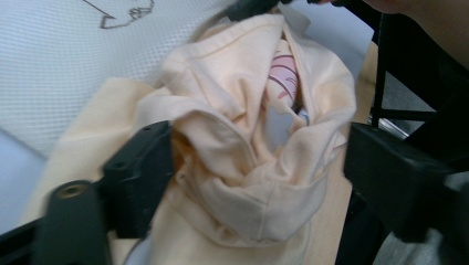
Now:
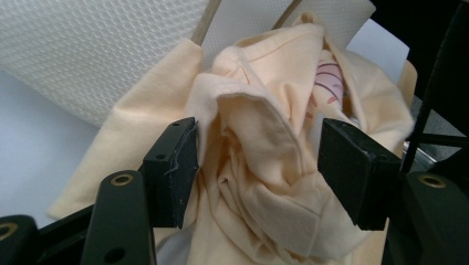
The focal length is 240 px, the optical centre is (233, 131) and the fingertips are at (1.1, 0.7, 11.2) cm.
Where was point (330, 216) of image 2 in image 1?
[275, 204]
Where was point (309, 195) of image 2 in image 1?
[257, 186]
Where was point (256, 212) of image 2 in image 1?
[213, 203]
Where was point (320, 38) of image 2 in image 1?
[277, 28]
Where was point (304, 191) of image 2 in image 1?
[253, 182]
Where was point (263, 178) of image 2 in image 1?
[217, 172]
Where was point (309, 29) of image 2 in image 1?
[266, 20]
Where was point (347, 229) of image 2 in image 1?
[291, 213]
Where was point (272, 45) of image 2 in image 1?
[229, 38]
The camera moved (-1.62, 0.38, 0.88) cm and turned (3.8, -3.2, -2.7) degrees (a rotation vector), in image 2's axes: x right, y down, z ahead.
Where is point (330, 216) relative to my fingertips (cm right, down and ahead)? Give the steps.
Same point in image 1: (275, 204)
Lens distortion: small
Without the rotation = (275, 204) rotated by (-3.8, 3.2, 2.7) degrees = (286, 225)
Parallax in x = 286 - 330 = -44 px
Pixels from centre = 286 - 233 = 53 px
Depth = (focal length · move right - pixels from centre · move ahead) / parallax = (240 · (-1.62) - 53 · 0.88) / (-44) = (-388.8 - 46.64) / (-44) = -435.44 / (-44) = 9.9 cm
Right of the camera = (x - centre x) · depth / focal length = (330 - 233) · 9.9 / 240 = 4.0 cm
Down from the camera = (y - centre y) · depth / focal length = (216 - 131) · 9.9 / 240 = 3.5 cm
Offset = (right, down, depth) - fingertips = (4.0, 3.5, 9.9) - (1.1, 0.7, 11.2) = (2.9, 2.8, -1.3) cm
Between the fingers? no
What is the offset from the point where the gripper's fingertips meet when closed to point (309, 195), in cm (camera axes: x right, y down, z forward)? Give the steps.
Same point in image 1: (257, 186)
Lens distortion: small
Without the rotation = (257, 186) rotated by (-3.8, 3.2, 2.7) degrees = (268, 205)
Parallax in x = 268 - 309 = -41 px
Pixels from centre = 268 - 233 = 35 px
Depth = (focal length · move right - pixels from centre · move ahead) / parallax = (240 · (-1.62) - 35 · 0.88) / (-41) = (-388.8 - 30.8) / (-41) = -419.6 / (-41) = 10.2 cm
Right of the camera = (x - centre x) · depth / focal length = (309 - 233) · 10.2 / 240 = 3.2 cm
Down from the camera = (y - centre y) · depth / focal length = (195 - 131) · 10.2 / 240 = 2.7 cm
Offset = (right, down, depth) - fingertips = (3.2, 2.7, 10.2) - (1.1, 0.7, 11.2) = (2.1, 2.0, -1.0) cm
Between the fingers? maybe
